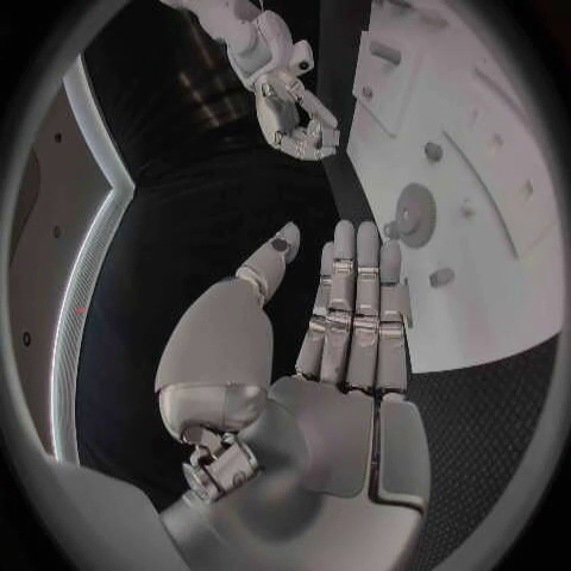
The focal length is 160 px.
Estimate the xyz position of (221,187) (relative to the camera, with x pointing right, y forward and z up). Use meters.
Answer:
(-0.490, 1.053, 0.582)

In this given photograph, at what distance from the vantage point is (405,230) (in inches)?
6.23

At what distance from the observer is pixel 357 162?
285 mm

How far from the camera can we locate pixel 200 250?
0.848 metres

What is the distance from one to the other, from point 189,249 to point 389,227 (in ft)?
3.270

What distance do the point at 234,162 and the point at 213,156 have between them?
0.784 ft

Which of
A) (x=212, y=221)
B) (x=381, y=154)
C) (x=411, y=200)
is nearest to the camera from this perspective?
(x=411, y=200)

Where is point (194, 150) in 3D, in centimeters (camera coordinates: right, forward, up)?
(-82.4, 108.8, 95.2)

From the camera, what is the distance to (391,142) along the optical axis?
16.6 centimetres

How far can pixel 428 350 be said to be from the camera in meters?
0.143

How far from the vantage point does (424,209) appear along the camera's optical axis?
0.420 feet

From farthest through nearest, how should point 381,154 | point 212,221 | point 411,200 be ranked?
point 212,221
point 381,154
point 411,200

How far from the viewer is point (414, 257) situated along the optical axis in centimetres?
16.5

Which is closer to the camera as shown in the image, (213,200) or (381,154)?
(381,154)

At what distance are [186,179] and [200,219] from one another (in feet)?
1.839

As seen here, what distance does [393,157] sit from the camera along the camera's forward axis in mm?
173

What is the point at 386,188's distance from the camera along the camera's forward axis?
208mm

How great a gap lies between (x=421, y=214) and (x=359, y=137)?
21.3cm

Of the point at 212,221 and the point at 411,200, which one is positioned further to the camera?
the point at 212,221

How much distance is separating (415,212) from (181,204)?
139.3 cm

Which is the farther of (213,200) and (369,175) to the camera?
(213,200)

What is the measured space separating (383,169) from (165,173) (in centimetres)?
185.1

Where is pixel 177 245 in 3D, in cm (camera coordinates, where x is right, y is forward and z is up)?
(-70.2, 87.4, 20.2)
